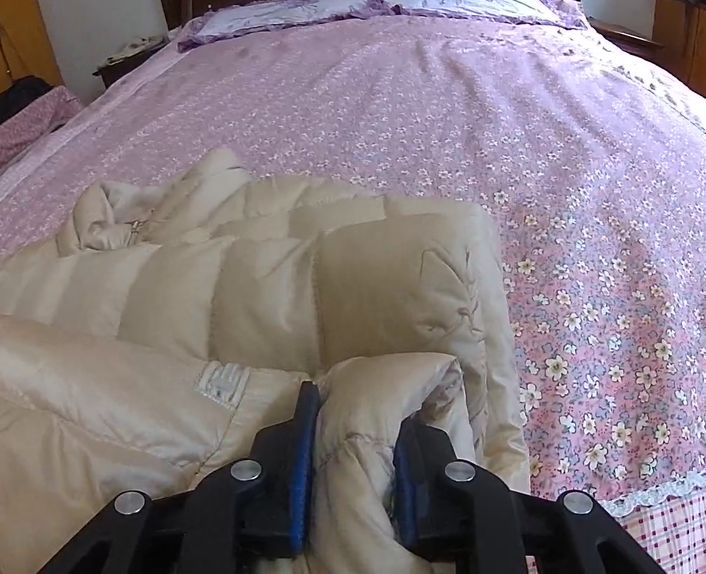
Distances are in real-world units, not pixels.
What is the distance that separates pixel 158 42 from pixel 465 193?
6.203 ft

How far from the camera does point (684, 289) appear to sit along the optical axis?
17.9 centimetres

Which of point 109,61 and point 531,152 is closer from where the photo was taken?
point 531,152

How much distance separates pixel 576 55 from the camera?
66.3 centimetres

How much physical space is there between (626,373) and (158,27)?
225.1cm

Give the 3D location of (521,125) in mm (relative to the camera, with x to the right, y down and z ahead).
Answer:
(170, -166, 347)

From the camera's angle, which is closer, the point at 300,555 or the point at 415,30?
the point at 300,555

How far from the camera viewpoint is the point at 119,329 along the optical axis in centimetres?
15.5

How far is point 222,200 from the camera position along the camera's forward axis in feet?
0.78

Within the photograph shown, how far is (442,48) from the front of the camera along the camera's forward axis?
639 mm

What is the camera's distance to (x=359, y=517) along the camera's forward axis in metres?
0.07

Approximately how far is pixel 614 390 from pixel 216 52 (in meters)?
1.17

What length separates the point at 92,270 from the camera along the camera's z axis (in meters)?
0.17

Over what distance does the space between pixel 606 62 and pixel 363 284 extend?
3.046ft

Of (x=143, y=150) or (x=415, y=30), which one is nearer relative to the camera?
(x=143, y=150)

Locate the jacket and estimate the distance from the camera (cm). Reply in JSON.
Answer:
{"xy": [260, 282], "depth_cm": 14.8}

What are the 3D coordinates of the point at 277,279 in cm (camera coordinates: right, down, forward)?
(-2.9, -0.3, 14.7)

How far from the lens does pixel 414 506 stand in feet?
0.23
